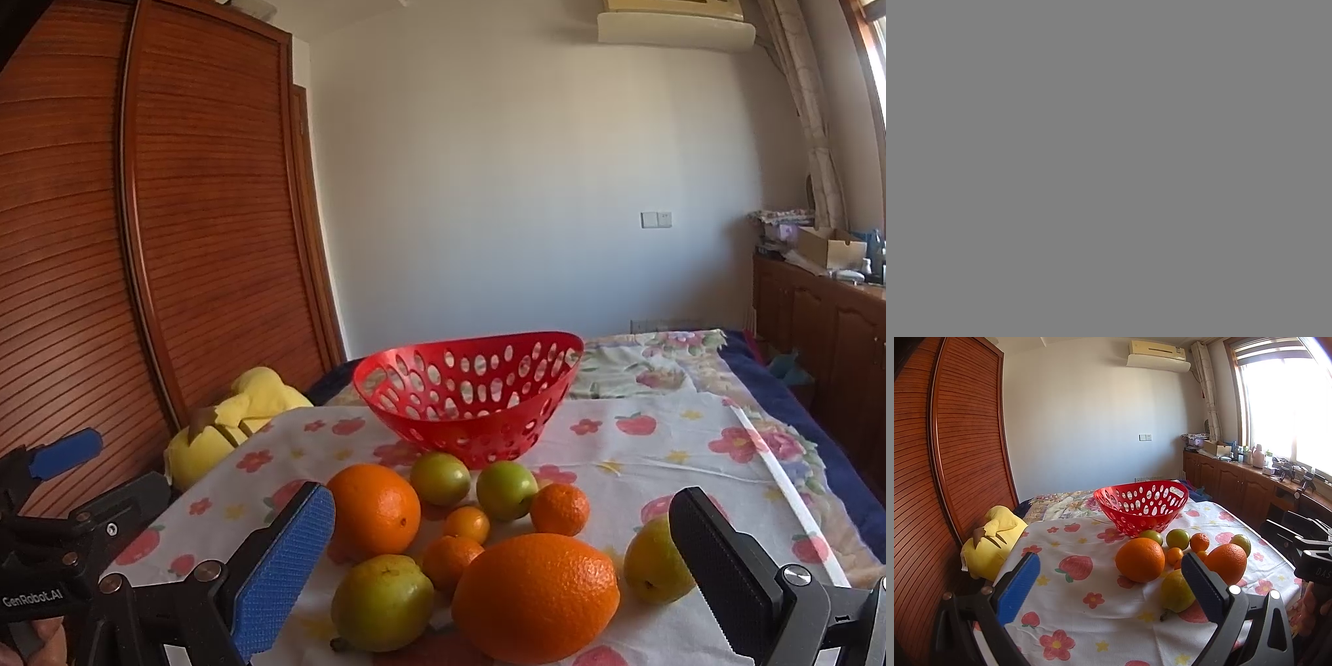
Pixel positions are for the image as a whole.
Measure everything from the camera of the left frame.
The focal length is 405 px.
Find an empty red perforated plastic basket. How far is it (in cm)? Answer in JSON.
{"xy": [470, 394], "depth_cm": 53.3}
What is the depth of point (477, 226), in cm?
214.9
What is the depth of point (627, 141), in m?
1.837
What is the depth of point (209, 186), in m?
0.810
